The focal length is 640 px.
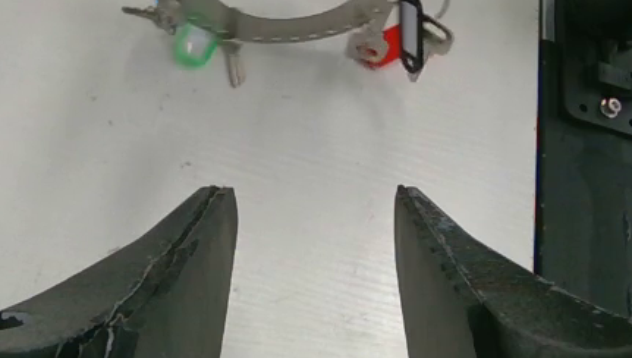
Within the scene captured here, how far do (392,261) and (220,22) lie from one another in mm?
167

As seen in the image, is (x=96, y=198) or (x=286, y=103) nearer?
(x=96, y=198)

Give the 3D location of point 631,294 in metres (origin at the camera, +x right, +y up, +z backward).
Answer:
(0.195, -0.071, -0.399)

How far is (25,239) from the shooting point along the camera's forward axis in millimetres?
318

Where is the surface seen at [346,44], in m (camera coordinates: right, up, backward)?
(0.019, 0.085, -0.399)

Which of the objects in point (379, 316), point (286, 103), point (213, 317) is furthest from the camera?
point (286, 103)

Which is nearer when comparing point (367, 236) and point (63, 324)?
point (63, 324)

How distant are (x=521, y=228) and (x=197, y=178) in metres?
0.20

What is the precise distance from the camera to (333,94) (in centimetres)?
38.8

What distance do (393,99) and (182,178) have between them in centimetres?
14.0

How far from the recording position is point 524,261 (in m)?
0.39

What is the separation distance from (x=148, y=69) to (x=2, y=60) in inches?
3.05

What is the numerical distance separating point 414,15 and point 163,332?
0.946 feet

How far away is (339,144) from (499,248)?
4.51 inches

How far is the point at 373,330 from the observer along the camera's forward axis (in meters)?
0.35

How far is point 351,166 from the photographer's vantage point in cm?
37.7

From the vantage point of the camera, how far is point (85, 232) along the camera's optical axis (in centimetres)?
32.6

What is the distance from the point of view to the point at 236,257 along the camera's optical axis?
1.127 ft

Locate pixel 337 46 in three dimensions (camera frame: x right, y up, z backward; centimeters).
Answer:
(1.4, 8.4, -39.9)

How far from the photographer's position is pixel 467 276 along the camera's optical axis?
0.09 metres

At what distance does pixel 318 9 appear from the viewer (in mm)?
404

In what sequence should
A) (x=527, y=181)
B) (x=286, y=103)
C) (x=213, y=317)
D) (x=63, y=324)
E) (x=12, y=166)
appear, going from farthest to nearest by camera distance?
1. (x=527, y=181)
2. (x=286, y=103)
3. (x=12, y=166)
4. (x=213, y=317)
5. (x=63, y=324)

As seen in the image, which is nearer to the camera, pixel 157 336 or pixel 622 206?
pixel 157 336
